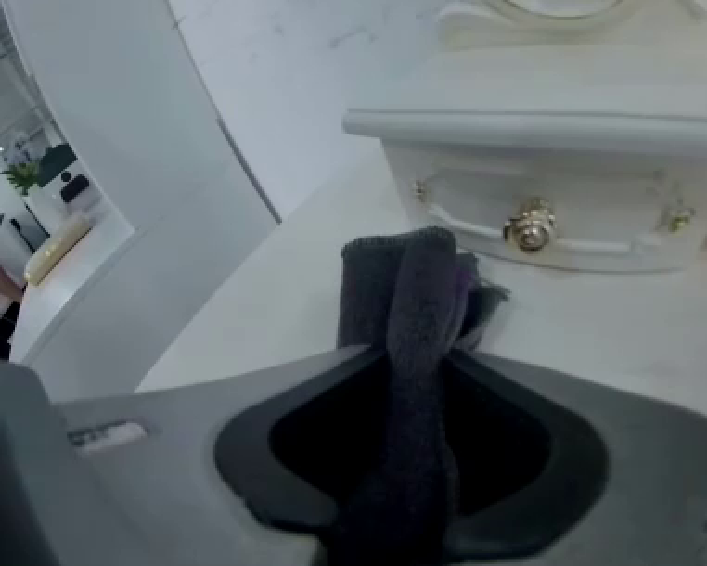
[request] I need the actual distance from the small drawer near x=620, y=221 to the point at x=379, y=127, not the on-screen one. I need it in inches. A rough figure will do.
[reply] 4in.
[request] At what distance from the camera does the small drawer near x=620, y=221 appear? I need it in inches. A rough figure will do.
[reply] 3in.
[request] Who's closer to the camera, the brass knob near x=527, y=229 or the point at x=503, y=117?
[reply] The point at x=503, y=117.
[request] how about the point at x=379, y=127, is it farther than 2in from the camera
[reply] Yes.
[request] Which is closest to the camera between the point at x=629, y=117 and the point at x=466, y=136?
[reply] The point at x=629, y=117.
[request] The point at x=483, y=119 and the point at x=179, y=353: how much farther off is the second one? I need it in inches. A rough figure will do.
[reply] 5in.
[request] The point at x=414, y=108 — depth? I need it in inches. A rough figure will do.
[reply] 4in.
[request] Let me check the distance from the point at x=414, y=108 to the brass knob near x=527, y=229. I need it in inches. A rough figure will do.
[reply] 3in.
